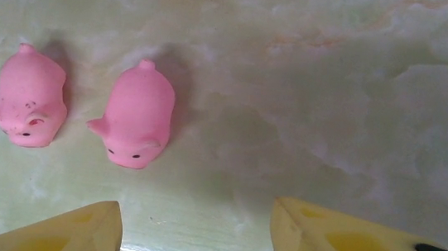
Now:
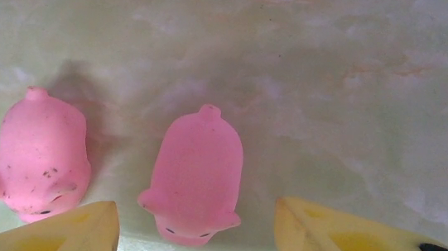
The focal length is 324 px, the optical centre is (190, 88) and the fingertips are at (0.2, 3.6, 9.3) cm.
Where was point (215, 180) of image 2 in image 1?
[145, 113]
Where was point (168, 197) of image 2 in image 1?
[110, 125]
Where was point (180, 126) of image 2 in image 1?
[125, 75]
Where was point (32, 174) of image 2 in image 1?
[18, 105]
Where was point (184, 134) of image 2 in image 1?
[126, 79]
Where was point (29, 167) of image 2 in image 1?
[16, 99]
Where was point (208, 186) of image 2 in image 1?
[139, 117]
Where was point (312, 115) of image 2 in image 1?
[239, 76]
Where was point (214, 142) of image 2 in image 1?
[145, 85]
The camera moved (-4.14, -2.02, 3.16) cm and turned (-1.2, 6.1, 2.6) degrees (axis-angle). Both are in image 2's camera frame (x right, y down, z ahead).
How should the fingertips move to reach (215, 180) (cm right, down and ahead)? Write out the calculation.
Same point in image 1: (145, 113)
Lens distortion: small
Corrected for the turn = (145, 113) rotated by (1.2, -6.1, -2.6) degrees = (110, 109)
Disparity in x = 110 − 215 = -105 px
Pixels from centre = 110 − 190 = -80 px
Depth = (focal length × move right − pixels from centre × move ahead) ÷ disparity = (324 × (-4.14) − (-80) × 3.16) ÷ (-105) = (-1341.36 − (-252.8)) ÷ (-105) = -1088.56 ÷ (-105) = 10.4 cm
Right of the camera = (x − centre x) × depth ÷ focal length = (215 − 190) × 10.4 ÷ 324 = 0.8 cm
Down from the camera = (y − centre y) × depth ÷ focal length = (180 − 88) × 10.4 ÷ 324 = 3.0 cm
From the fingertips = (right, down, depth) − fingertips = (0.8, 3.0, 10.4) − (0.2, 3.6, 9.3) = (0.6, -0.6, 1.1) cm
Between the fingers? maybe
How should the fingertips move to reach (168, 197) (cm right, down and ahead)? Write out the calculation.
Same point in image 1: (110, 125)
Lens distortion: small
Corrected for the turn = (110, 125) rotated by (1.2, -6.1, -2.6) degrees = (74, 124)
Disparity in x = 74 − 168 = -94 px
Pixels from centre = 74 − 190 = -116 px
Depth = (focal length × move right − pixels from centre × move ahead) ÷ disparity = (324 × (-4.14) − (-116) × 3.16) ÷ (-94) = (-1341.36 − (-366.56)) ÷ (-94) = -974.8 ÷ (-94) = 10.4 cm
Right of the camera = (x − centre x) × depth ÷ focal length = (168 − 190) × 10.4 ÷ 324 = -0.7 cm
Down from the camera = (y − centre y) × depth ÷ focal length = (197 − 88) × 10.4 ÷ 324 = 3.5 cm
From the fingertips = (right, down, depth) − fingertips = (-0.7, 3.5, 10.4) − (0.2, 3.6, 9.3) = (-0.9, -0.1, 1.1) cm
Between the fingers? maybe
